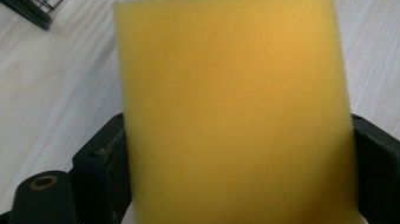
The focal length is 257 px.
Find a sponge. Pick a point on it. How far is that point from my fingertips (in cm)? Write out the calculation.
Where the fingertips would meet: at (234, 124), depth ≈ 11.4 cm
Sponge: at (234, 119), depth ≈ 7.2 cm
Ahead = object depth - fingertip depth = 7.2 - 11.4 = -4.2 cm
Right of the fingertips ≈ -0.4 cm
Down from the fingertips ≈ -0.4 cm
Straight-line distance = √(ahead² + right² + down²) = √((-4.2)² + (-0.4)² + (-0.4)²) = 4.2 cm
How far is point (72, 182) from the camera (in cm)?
6.7
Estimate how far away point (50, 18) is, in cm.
13.5
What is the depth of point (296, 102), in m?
0.07
